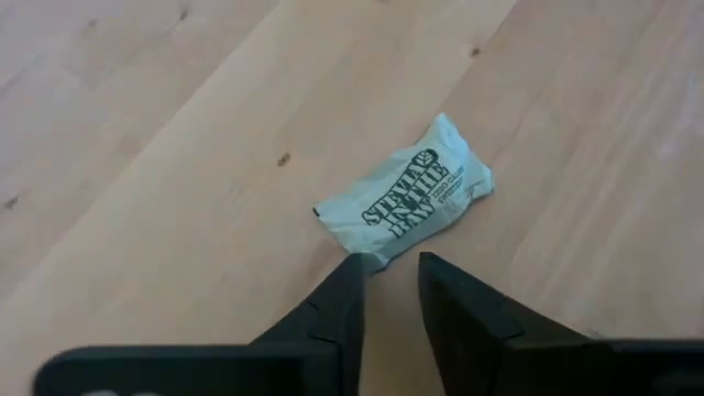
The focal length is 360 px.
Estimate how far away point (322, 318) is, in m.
0.066
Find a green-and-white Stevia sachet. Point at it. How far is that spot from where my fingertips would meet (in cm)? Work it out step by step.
Where the fingertips would meet: pixel (387, 264), depth ~ 11.0 cm
Green-and-white Stevia sachet: pixel (411, 198), depth ~ 11.6 cm
Ahead = object depth - fingertip depth = 11.6 - 11.0 = 0.6 cm
Right of the fingertips ~ 0.8 cm
Down from the fingertips ~ -2.0 cm
Distance = sqrt(ahead**2 + right**2 + down**2) = sqrt(0.6**2 + 0.8**2 + (-2.0)**2) = 2.2 cm
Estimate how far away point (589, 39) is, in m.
0.133
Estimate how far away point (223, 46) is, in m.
0.158
